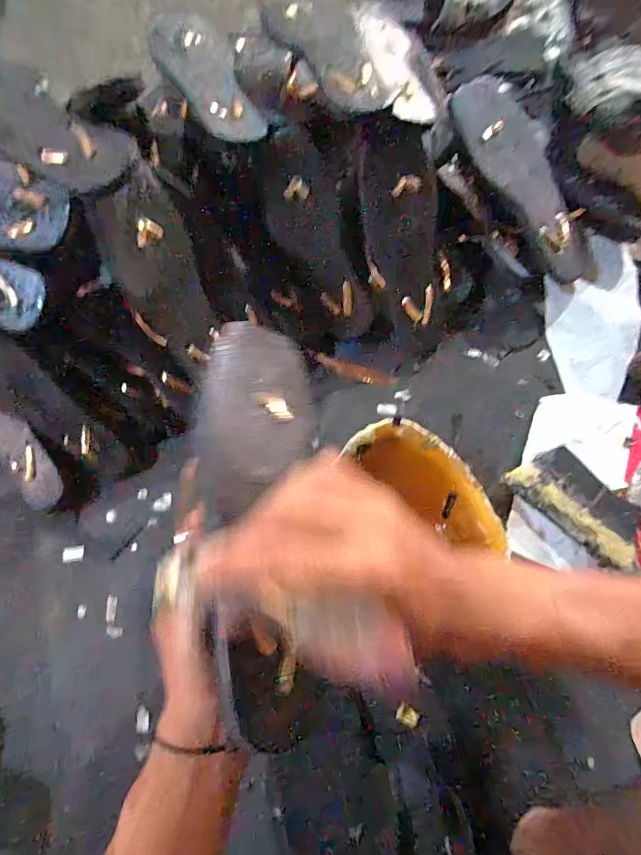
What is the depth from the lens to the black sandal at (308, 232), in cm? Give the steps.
Edge pixels: (281, 129), (343, 340)
Actual size across the line of sight ≈ 26.2 cm
Size in the image = √((343 − 281)² + (340 − 129)²) = 220 px
Focal length ≈ 430 px
Distance = focal length × actual size ÷ size in the image = 430 × 26.2 ÷ 220 = 51.2 cm
